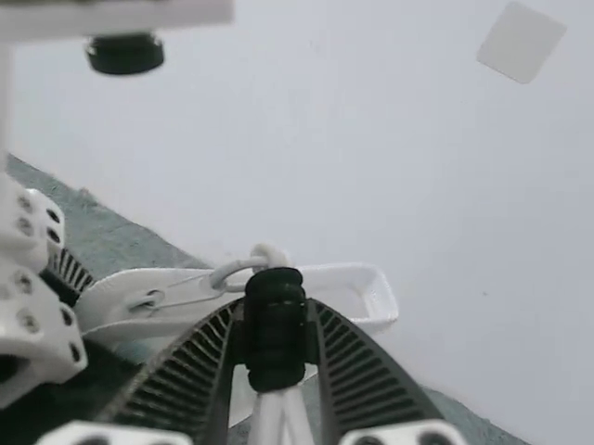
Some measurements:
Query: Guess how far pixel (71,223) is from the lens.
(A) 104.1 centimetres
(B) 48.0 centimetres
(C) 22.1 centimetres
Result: B
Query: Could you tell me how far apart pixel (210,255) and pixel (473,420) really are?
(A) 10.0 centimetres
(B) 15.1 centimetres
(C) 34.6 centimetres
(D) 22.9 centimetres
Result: C
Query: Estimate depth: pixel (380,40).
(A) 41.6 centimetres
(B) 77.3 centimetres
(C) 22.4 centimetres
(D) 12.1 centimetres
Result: A
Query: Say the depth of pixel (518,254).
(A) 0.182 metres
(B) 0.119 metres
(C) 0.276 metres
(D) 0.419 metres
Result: D
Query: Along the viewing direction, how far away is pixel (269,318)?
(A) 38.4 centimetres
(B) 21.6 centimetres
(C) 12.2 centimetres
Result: C
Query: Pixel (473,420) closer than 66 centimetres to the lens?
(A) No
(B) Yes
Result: B
